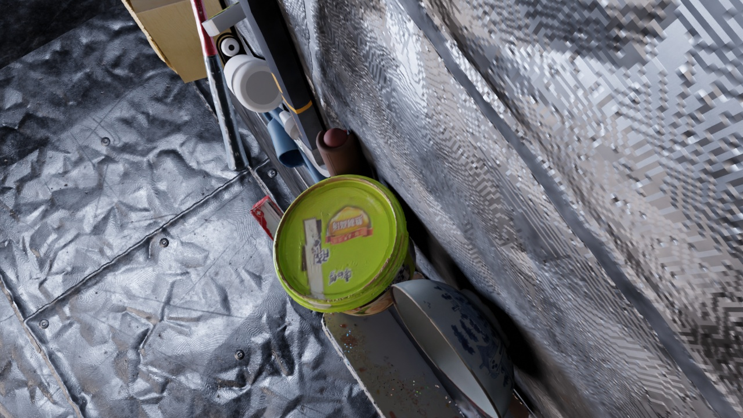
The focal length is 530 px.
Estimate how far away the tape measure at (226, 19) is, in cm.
58.1
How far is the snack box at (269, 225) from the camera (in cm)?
92.5
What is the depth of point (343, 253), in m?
0.519
